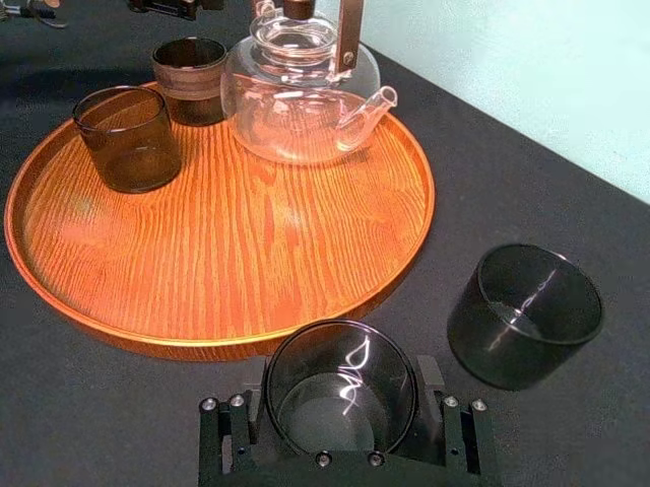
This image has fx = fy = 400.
The spot at (64, 432) — depth? No need to be exact.

0.20 metres.

Pick the farther one: the spot at (497, 74) or the spot at (112, 183).

The spot at (497, 74).

If you stretched a string from the spot at (124, 68) straight to the spot at (305, 205), how long would it be? No need to be exact.

0.32 metres.

how far away is the spot at (305, 205) from the camera in this shot
No need to be exact.

0.32 metres.

How far into the scene is the spot at (168, 94), counting from the camera? No need to be exact.

0.37 metres.

quick check: the spot at (124, 68) or the spot at (388, 278) closer to cam?

The spot at (388, 278).

